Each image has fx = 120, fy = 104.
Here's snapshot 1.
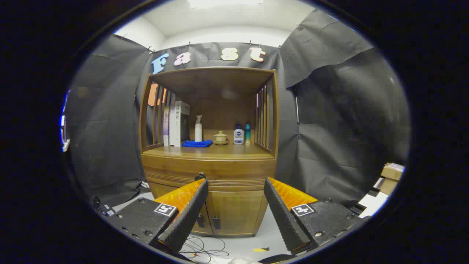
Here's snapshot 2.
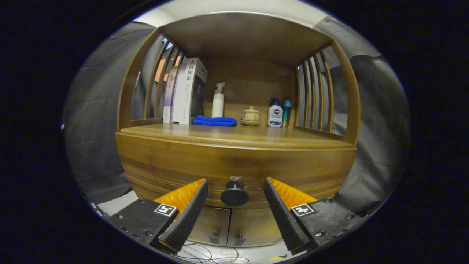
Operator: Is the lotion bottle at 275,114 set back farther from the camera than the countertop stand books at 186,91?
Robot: Yes.
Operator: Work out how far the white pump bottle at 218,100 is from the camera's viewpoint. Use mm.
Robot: 466
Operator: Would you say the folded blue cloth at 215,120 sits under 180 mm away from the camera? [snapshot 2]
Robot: No.
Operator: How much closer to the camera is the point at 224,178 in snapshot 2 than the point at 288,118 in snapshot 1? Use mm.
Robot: 868
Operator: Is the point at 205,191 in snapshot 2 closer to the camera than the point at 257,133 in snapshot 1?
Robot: Yes.
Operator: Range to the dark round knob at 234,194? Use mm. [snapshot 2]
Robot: 125
